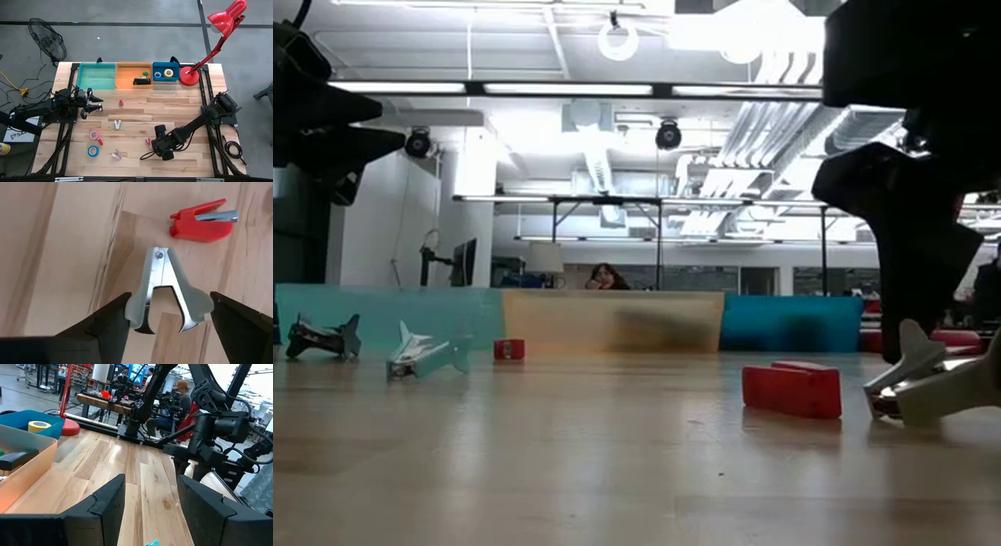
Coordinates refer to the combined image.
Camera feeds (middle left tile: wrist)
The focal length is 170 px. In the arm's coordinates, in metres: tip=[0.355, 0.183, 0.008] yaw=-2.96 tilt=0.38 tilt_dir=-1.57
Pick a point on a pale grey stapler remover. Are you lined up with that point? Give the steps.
Pale grey stapler remover: pixel (182, 285)
Going straight down, the gripper lands at: (172, 298)
Gap right in the picture ≈ 0.003 m
Gap up in the picture ≈ 0.009 m
Picture right, in the arm's axes = (cos(yaw), sin(yaw)) = (cos(-2.96), sin(-2.96)) = (-0.984, -0.181)
Picture up, in the arm's axes = (-sin(yaw), cos(yaw)) = (0.181, -0.984)
Move = gap right × picture right + gap up × picture up = 0.003 × (-0.984, -0.181) + 0.009 × (0.181, -0.984) = (-0.001, -0.009) m
Target = tip + move = (0.355, 0.183) + (-0.001, -0.009) = (0.354, 0.174) m
Distance to move = √((-0.001)² + (-0.009)²) = 0.009 m
Lined up (within 0.02 m)? 0.009 < 0.02, so yes
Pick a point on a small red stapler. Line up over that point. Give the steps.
Small red stapler: pixel (201, 222)
Going straight down, the gripper lands at: (172, 298)
Gap right in the picture ≈ 0.018 m
Gap up in the picture ≈ 0.048 m
Picture right, in the arm's axes = (cos(yaw), sin(yaw)) = (cos(-2.96), sin(-2.96)) = (-0.984, -0.181)
Picture up, in the arm's axes = (-sin(yaw), cos(yaw)) = (0.181, -0.984)
Move = gap right × picture right + gap up × picture up = 0.018 × (-0.984, -0.181) + 0.048 × (0.181, -0.984) = (-0.009, -0.050) m
Target = tip + move = (0.355, 0.183) + (-0.009, -0.050) = (0.346, 0.133) m
Distance to move = √((-0.009)² + (-0.050)²) = 0.051 m
Lined up before moving (within 0.02 m)? 0.051 ≥ 0.02, so no
